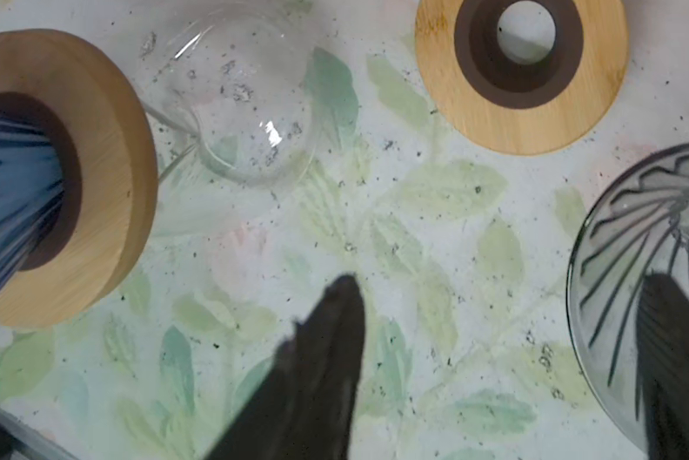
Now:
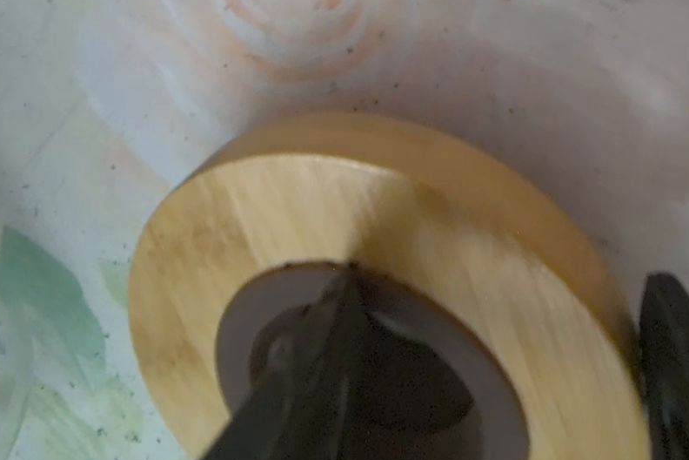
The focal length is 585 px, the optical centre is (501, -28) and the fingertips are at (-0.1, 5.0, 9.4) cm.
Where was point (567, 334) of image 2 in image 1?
out of view
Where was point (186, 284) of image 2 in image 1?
out of view
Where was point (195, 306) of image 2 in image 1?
out of view
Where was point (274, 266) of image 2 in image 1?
out of view
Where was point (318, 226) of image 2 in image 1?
out of view
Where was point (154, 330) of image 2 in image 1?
[428, 13]
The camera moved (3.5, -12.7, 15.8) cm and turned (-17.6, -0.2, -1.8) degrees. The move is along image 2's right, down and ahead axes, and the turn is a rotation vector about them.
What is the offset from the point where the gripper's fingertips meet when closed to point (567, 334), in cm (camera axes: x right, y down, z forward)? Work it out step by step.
Same point in image 1: out of view, so can't triangulate
Depth by eye ≈ 8.7 cm
Right of the camera ≈ 1.0 cm
Down from the camera ≈ 5.0 cm
Offset = (right, down, depth) - fingertips = (1.0, 5.0, 8.7) - (-0.1, 5.0, 9.4) = (1.1, 0.0, -0.7) cm
Between the fingers? yes
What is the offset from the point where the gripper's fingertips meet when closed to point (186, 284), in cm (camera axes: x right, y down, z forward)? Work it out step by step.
Same point in image 1: out of view, so can't triangulate
Depth by eye ≈ 10.3 cm
Right of the camera ≈ -5.5 cm
Down from the camera ≈ 5.1 cm
Offset = (right, down, depth) - fingertips = (-5.5, 5.1, 10.3) - (-0.1, 5.0, 9.4) = (-5.4, 0.1, 0.9) cm
Between the fingers? no
